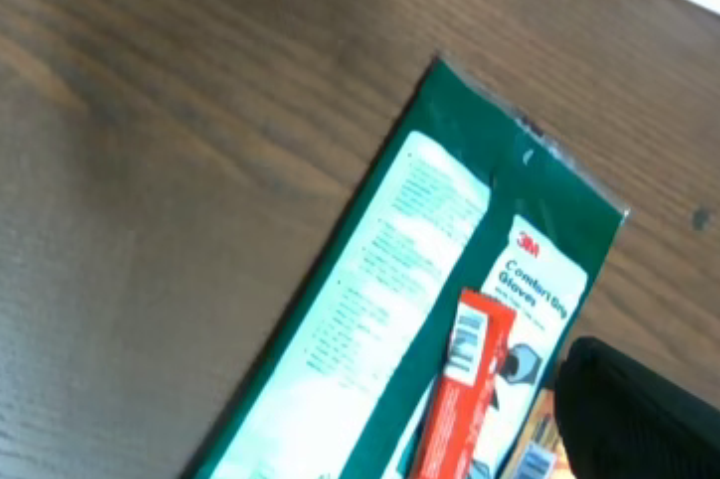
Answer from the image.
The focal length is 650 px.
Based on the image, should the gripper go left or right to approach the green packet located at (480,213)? right
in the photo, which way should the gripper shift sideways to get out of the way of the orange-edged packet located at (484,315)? left
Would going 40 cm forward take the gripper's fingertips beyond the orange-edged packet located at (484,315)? yes
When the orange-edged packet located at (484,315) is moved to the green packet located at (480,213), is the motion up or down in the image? up
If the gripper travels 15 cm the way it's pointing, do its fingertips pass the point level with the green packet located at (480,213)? no
